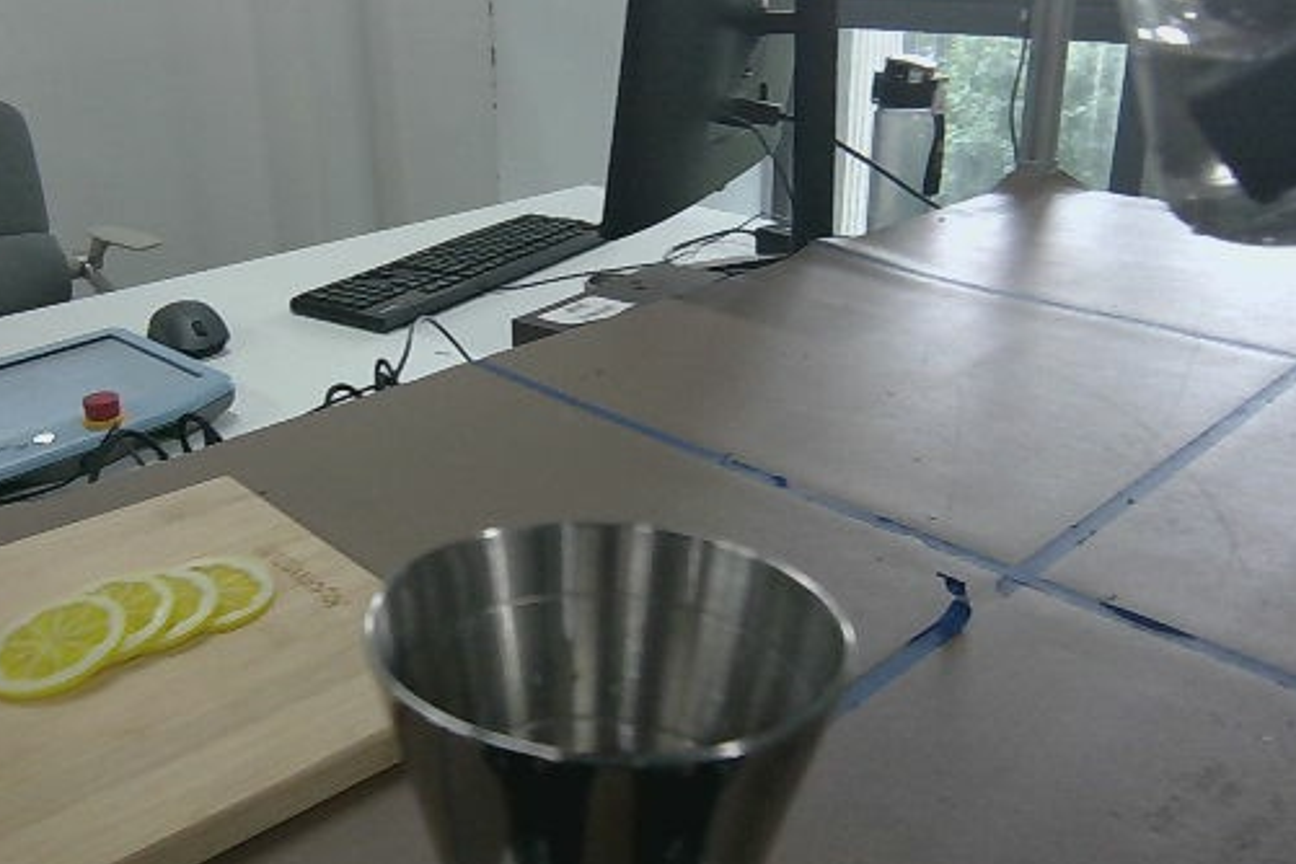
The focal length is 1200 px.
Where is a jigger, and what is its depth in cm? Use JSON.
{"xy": [614, 694], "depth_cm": 14.5}
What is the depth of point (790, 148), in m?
1.24
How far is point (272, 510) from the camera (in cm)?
60.4
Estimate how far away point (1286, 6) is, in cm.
18.8
